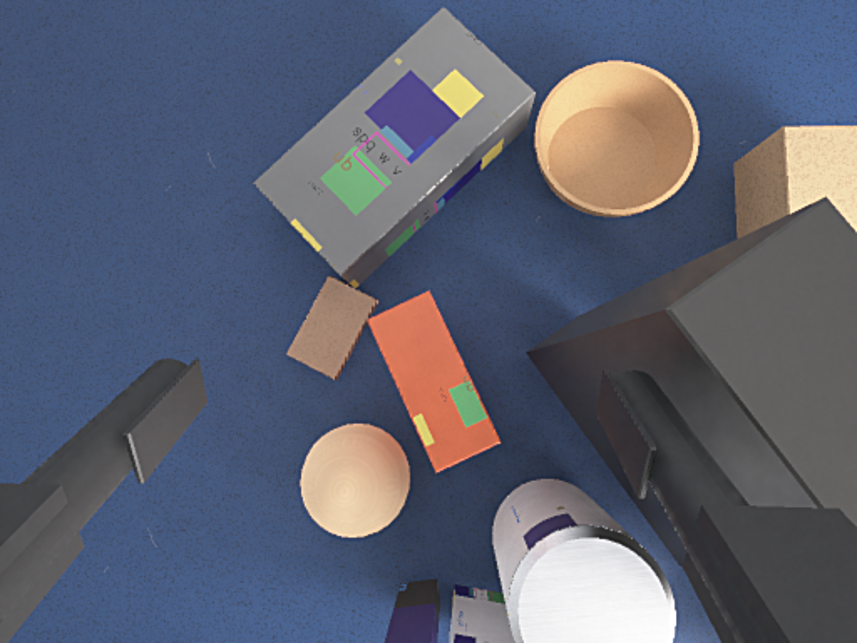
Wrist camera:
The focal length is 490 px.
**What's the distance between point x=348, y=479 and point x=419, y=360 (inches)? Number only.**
4

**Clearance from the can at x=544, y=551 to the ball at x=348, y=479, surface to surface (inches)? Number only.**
2

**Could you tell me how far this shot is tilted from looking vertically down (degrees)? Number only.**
7

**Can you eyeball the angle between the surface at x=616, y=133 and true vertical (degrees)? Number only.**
90

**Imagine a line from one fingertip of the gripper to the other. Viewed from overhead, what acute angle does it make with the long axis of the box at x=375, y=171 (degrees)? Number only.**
45

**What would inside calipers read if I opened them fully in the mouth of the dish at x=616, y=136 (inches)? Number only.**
4

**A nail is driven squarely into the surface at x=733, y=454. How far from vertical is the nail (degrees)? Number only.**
90

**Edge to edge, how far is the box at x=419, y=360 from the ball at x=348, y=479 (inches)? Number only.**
1

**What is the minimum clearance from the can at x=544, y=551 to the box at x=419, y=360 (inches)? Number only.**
2

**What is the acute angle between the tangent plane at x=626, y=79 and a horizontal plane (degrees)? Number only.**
75

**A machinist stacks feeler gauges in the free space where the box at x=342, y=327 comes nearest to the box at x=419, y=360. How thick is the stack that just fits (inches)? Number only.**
1

